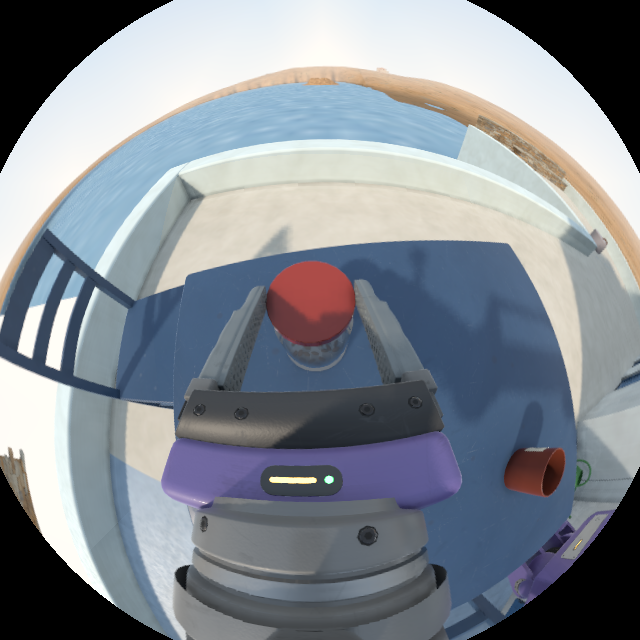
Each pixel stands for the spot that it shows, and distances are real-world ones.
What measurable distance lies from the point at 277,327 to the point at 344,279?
0.211 feet

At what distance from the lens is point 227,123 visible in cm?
1128.7

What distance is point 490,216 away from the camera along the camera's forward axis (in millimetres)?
1553

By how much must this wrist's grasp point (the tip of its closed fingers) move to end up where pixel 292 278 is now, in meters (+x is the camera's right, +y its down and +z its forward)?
(-0.014, -0.011, 0.000)

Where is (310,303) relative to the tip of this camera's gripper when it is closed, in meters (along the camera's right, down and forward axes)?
(0.001, 0.010, -0.007)

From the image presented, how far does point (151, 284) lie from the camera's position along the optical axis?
4.082 ft

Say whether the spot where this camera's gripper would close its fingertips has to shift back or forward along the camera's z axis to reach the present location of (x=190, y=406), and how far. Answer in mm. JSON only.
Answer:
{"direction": "back", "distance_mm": 110}

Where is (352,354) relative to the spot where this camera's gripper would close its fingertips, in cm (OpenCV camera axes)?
(4.7, 6.4, 8.3)

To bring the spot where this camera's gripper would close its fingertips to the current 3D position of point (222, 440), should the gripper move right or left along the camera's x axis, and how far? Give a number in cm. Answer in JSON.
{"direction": "left", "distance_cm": 1.9}

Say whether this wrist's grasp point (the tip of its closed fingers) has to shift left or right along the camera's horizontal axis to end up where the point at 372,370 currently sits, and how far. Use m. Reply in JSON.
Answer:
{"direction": "right", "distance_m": 0.070}

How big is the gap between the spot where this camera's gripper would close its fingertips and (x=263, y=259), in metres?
0.185

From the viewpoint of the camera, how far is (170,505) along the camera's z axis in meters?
0.631

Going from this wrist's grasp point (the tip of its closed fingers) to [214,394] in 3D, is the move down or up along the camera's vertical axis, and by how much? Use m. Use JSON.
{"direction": "down", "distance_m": 0.047}

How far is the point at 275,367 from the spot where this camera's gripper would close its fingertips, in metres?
0.120

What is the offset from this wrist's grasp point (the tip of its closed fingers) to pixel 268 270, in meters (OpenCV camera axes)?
(-0.070, -0.052, 0.140)

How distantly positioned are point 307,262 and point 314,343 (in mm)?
68

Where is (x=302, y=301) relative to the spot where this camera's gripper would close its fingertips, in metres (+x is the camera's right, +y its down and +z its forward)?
(-0.006, 0.008, -0.007)

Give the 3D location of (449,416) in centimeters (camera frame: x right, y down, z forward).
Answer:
(16.1, 12.0, 21.0)

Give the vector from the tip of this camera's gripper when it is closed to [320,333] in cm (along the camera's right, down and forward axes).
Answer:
(0.8, 3.2, -1.5)

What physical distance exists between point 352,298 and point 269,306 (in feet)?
0.209
